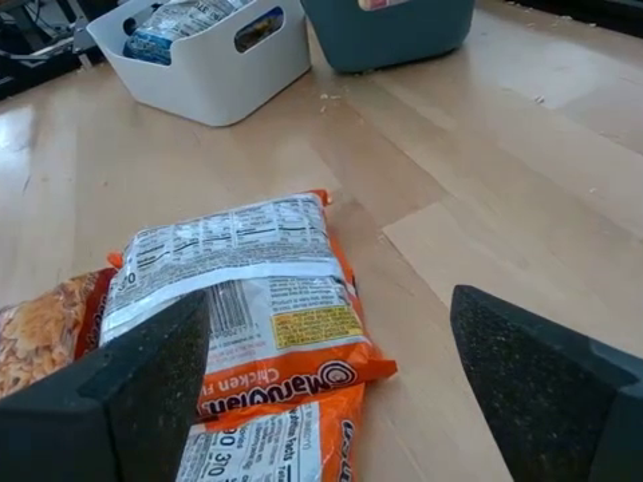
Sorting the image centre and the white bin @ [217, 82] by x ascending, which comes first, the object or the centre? the object
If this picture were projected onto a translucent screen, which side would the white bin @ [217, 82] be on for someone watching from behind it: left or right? right
